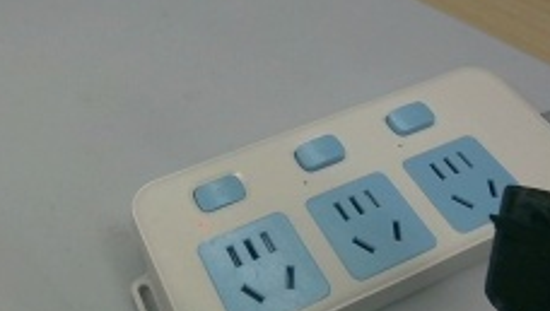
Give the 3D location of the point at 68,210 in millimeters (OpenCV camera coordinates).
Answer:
(-86, 23, 208)

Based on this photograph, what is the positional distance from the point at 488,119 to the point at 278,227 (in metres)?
0.100

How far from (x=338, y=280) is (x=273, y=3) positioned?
18.4 centimetres

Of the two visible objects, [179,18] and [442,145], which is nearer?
[442,145]

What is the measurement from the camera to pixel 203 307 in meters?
0.162

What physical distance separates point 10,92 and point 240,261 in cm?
15.4

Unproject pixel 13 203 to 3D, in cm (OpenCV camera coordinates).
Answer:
(-11.0, 2.0, 20.7)

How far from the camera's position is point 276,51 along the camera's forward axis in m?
0.279

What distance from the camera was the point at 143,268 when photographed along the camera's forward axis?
0.197 meters

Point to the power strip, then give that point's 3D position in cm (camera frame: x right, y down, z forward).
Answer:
(350, 213), at (2.5, 2.0, 18.9)

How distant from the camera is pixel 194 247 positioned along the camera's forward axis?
174mm

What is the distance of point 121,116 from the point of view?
24.2 centimetres

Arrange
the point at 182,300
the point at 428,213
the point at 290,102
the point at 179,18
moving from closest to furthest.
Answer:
the point at 182,300
the point at 428,213
the point at 290,102
the point at 179,18

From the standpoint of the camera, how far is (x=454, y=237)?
0.189m

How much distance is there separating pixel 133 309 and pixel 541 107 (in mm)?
211

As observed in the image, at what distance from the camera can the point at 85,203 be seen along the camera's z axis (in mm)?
211

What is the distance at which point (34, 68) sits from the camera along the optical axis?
255 mm

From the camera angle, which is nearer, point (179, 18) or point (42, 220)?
point (42, 220)
